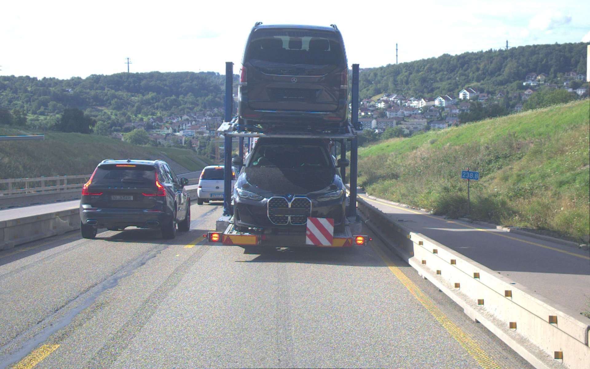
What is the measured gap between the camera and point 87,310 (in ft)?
35.2

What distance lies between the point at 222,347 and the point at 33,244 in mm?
11385

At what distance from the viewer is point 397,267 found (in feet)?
52.6

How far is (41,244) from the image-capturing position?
1945 centimetres

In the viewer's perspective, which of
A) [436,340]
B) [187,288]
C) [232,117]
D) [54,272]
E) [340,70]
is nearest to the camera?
[436,340]

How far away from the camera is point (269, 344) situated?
8944 millimetres

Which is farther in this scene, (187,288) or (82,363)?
(187,288)

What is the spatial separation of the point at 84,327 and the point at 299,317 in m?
2.17

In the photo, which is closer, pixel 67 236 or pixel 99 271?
pixel 99 271

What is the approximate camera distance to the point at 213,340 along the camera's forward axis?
30.1 feet

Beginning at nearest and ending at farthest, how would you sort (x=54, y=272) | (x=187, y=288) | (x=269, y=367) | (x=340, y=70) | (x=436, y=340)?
(x=269, y=367) < (x=436, y=340) < (x=187, y=288) < (x=54, y=272) < (x=340, y=70)

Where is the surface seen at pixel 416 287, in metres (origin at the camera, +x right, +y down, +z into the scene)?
(1.56, 1.34, 13.30)

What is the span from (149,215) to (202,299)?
330 inches

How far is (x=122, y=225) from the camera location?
2039cm

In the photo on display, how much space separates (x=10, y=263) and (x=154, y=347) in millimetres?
7674

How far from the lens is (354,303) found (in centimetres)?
1156

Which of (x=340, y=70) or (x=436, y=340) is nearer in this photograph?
(x=436, y=340)

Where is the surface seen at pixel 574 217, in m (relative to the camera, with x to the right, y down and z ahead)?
(6.56, 0.86, 24.56)

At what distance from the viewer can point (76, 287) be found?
12770mm

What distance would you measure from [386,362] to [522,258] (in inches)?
405

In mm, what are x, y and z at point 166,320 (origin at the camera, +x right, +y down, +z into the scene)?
(-1248, 1367, 10366)

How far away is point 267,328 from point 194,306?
1751 mm

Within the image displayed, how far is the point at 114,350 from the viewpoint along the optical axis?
8628mm
